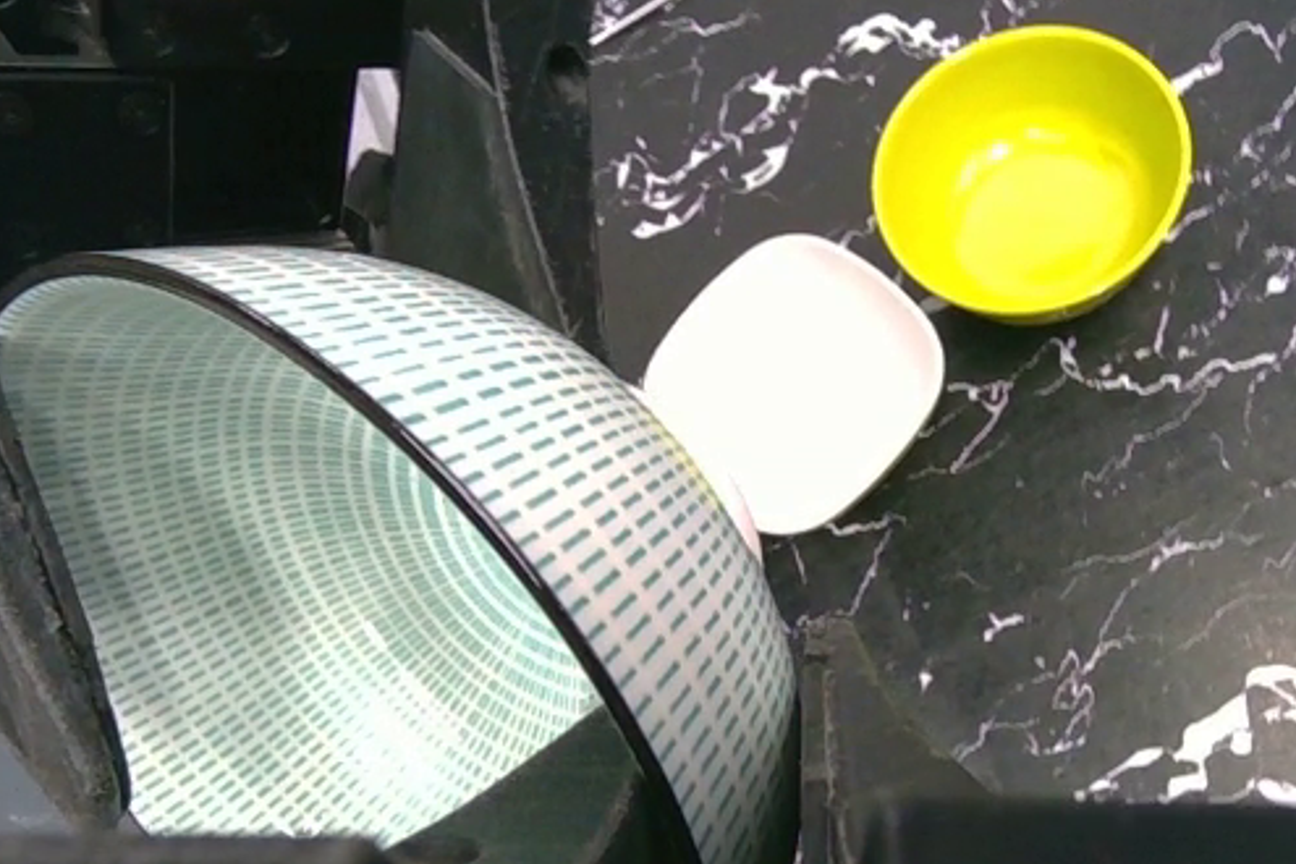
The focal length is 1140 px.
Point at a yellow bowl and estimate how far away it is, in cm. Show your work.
Location: (1032, 153)
Edges: (924, 74), (1139, 265)
Size in the image = sqrt((1139 - 924)^2 + (265 - 74)^2) = 288 px
True size: about 10.8 cm
Distance from the camera = focal length * true size / size in the image = 1140 * 10.8 / 288 = 42.8 cm
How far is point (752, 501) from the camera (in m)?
0.414
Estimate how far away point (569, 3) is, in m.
0.156
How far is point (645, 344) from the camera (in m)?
0.495
